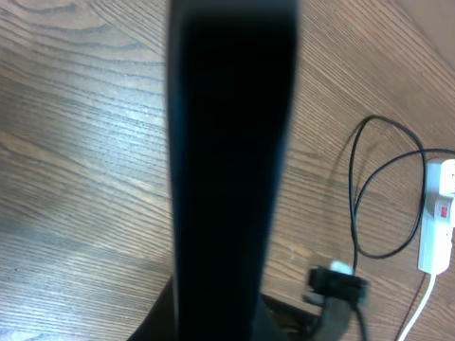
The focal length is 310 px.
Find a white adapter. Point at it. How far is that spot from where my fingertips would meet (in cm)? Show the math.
Where the fingertips would meet: at (193, 280), depth ≈ 9.5 cm
White adapter: at (445, 214), depth ≈ 49.6 cm
Ahead = object depth - fingertip depth = 49.6 - 9.5 = 40.1 cm
Right of the fingertips ≈ 40.6 cm
Down from the fingertips ≈ 3.7 cm
Distance = √(ahead² + right² + down²) = √(40.1² + 40.6² + 3.7²) = 57.2 cm
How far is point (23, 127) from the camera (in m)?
0.253
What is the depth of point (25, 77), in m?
0.249
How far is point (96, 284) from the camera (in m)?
0.299
